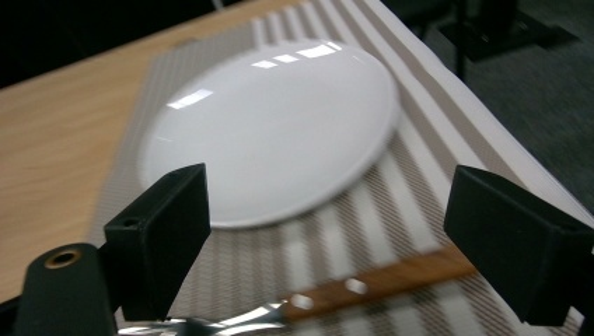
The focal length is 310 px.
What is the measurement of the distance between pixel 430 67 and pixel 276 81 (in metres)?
0.133

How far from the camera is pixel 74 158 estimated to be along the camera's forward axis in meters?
0.304

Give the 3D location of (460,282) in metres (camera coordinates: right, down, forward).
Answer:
(0.077, 0.054, 0.142)

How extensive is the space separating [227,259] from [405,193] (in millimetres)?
113

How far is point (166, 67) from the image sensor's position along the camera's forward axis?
15.06 inches

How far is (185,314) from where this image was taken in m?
0.168

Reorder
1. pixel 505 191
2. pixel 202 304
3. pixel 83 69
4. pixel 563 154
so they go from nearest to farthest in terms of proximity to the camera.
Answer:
pixel 505 191, pixel 202 304, pixel 83 69, pixel 563 154

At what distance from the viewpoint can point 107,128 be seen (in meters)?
0.326

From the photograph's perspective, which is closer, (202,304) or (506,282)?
(506,282)

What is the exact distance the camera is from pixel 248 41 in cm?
36.8

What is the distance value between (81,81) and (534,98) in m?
1.209

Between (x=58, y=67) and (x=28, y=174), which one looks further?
(x=58, y=67)

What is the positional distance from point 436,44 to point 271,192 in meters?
1.368

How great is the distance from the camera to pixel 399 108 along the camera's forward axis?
226mm

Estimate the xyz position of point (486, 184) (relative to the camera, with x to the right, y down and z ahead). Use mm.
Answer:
(51, 4, 80)

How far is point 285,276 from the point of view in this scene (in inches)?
6.58

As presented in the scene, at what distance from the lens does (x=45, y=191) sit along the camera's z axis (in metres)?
0.281

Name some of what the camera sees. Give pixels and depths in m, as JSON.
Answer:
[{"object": "wooden-handled metal fork", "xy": [364, 283], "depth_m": 0.145}]
